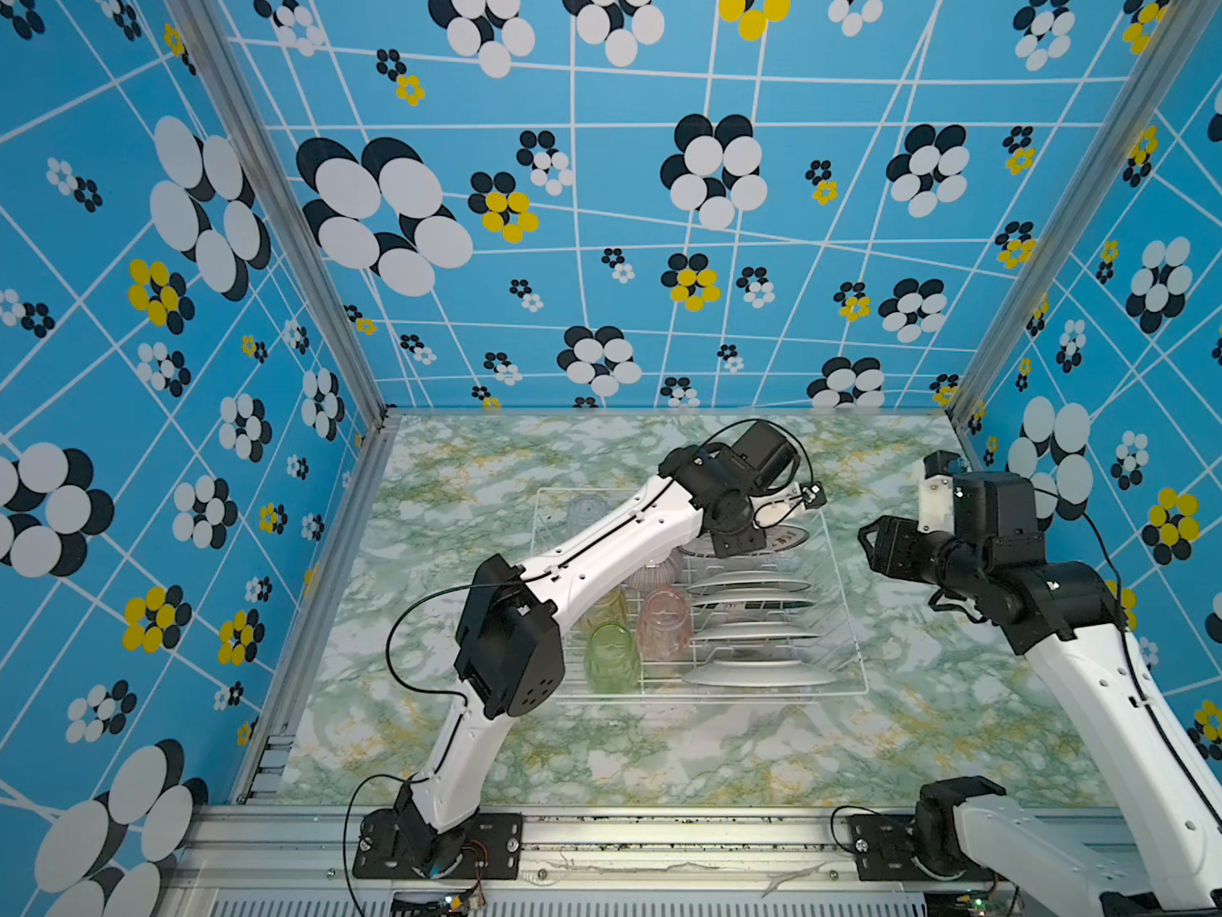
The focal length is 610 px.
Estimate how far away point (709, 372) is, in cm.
120.5
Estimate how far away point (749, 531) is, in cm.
75.8
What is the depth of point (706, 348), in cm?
115.3
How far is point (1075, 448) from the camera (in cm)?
94.7
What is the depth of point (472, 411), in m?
1.25
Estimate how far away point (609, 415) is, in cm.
124.4
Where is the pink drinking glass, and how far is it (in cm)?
(658, 629), 82.2 cm
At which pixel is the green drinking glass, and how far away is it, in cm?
(610, 670), 79.5 cm
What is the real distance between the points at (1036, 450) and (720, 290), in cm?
60.5
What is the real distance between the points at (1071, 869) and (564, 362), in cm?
99.2
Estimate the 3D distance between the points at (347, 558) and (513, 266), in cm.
57.2
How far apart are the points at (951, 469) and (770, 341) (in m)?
0.54
